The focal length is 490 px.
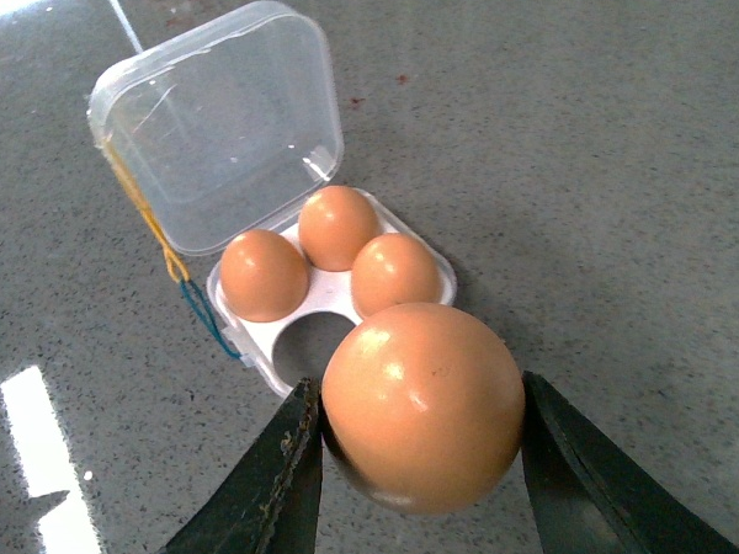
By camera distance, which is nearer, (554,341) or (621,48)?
(554,341)

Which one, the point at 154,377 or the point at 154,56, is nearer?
the point at 154,56

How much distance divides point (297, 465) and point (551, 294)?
22.2cm

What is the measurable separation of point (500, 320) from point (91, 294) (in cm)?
24.4

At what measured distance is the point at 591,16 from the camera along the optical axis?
436mm

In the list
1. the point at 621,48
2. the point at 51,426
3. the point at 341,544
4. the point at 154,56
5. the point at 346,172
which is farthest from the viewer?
the point at 621,48

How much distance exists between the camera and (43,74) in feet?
1.559

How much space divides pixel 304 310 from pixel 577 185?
0.195 metres

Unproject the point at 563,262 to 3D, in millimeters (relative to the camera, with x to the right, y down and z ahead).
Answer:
(110, -8, 277)

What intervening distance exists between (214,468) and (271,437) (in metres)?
0.173

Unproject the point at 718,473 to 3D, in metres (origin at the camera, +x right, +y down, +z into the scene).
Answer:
(0.146, 0.082, 0.202)

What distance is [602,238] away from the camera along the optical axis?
0.933ft

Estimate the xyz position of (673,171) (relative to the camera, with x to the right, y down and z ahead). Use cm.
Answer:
(19.3, -6.7, 31.0)

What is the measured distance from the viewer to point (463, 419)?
3.28 inches

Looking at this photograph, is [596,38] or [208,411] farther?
[596,38]

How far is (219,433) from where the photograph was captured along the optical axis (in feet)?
0.781

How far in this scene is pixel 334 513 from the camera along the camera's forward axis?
0.211 metres

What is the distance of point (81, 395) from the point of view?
0.260 meters

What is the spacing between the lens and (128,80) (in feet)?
0.578

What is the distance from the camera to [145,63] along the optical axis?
180mm

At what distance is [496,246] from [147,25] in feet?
1.474

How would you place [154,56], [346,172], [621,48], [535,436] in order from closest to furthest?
1. [535,436]
2. [154,56]
3. [346,172]
4. [621,48]

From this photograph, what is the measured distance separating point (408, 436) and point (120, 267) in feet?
0.926
